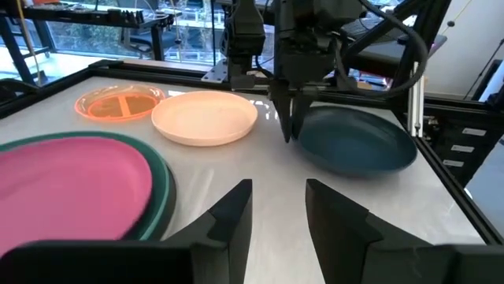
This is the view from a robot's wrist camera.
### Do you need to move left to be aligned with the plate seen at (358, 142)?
No.

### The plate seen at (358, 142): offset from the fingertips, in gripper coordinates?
16.8 cm right, then 9.0 cm down, then 31.5 cm forward.

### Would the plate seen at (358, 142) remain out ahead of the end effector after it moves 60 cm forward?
No.

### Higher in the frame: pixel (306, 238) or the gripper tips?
The gripper tips.

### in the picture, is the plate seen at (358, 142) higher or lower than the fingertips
Higher.

